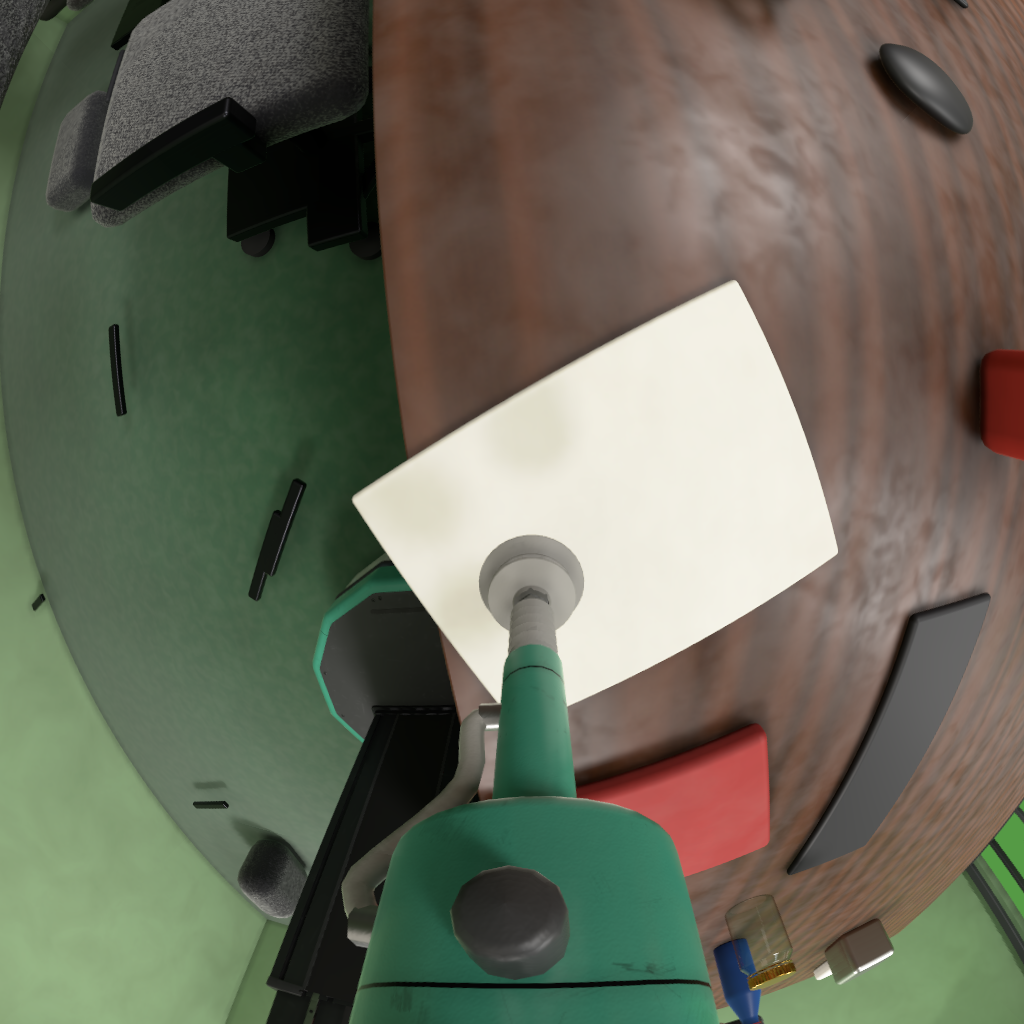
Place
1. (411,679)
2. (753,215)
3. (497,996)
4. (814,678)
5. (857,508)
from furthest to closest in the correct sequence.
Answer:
(411,679)
(814,678)
(857,508)
(753,215)
(497,996)

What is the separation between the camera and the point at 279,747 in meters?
1.30

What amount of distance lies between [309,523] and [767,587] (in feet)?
3.49

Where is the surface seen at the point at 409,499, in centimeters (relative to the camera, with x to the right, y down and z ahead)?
(-5.4, -0.7, 22.9)

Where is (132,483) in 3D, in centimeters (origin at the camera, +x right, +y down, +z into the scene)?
(-119.6, -9.0, 104.8)

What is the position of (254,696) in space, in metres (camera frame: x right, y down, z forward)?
(-0.865, 0.620, 1.239)

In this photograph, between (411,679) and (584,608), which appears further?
(411,679)

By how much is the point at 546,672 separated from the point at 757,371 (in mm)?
191

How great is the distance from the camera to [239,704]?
1.26 metres

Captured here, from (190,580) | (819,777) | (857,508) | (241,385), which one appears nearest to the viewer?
(857,508)

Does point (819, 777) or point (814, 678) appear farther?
point (819, 777)

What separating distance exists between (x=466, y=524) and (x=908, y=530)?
1.010ft

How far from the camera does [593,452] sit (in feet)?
0.72

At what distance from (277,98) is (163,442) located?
1.04 metres

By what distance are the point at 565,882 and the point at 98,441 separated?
5.594 ft

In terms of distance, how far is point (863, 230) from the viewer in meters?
0.18

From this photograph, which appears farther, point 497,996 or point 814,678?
point 814,678

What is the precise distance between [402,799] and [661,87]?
3.076 feet

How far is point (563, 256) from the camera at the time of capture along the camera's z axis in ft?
0.65

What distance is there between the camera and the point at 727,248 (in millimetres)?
192

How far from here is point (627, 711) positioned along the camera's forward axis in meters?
0.27

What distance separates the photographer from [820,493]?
0.724 feet

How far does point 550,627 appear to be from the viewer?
14.7 cm
